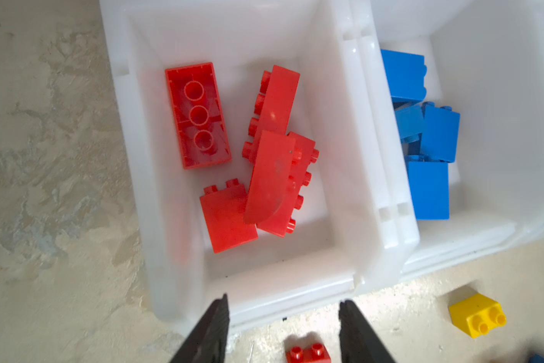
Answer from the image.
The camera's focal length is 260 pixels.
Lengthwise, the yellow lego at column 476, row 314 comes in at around 0.04 metres.
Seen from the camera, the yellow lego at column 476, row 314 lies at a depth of 0.20 metres.
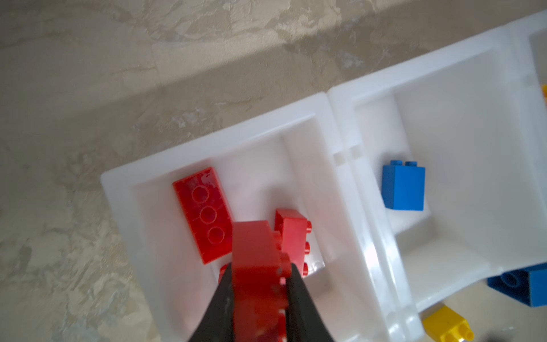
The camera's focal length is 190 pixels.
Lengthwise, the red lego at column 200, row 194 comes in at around 0.06 metres.
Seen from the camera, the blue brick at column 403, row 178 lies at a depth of 0.17 metres.
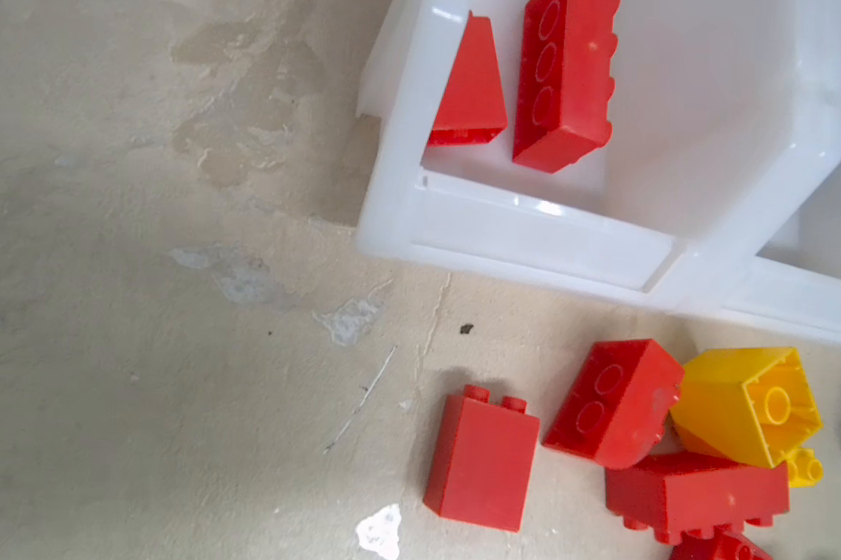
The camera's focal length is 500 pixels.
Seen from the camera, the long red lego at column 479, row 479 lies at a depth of 0.17 metres.
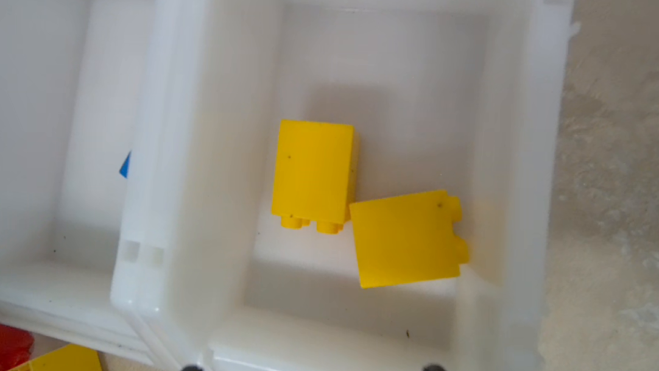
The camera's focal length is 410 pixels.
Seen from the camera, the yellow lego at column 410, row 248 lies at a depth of 0.16 metres.
